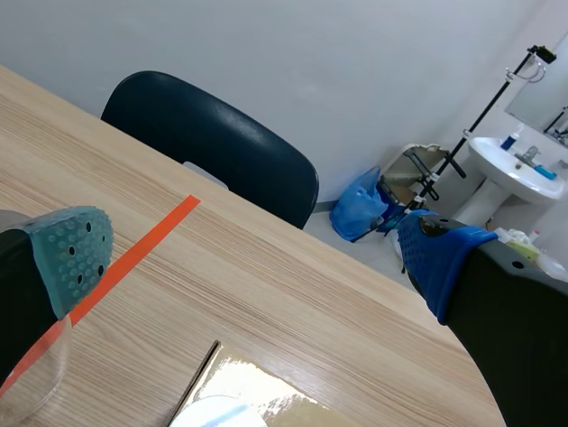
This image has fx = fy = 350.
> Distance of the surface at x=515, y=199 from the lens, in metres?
1.946 meters.
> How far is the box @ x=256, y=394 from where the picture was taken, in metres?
0.239 meters.
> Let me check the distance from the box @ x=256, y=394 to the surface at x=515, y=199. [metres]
2.165 meters.
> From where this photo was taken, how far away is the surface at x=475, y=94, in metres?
2.101 meters.
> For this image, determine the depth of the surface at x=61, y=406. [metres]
0.277 meters.
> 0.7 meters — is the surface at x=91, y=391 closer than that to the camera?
Yes.
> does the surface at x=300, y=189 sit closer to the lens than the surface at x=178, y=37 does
Yes.
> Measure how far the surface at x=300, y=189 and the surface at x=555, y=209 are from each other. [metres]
1.829 meters.
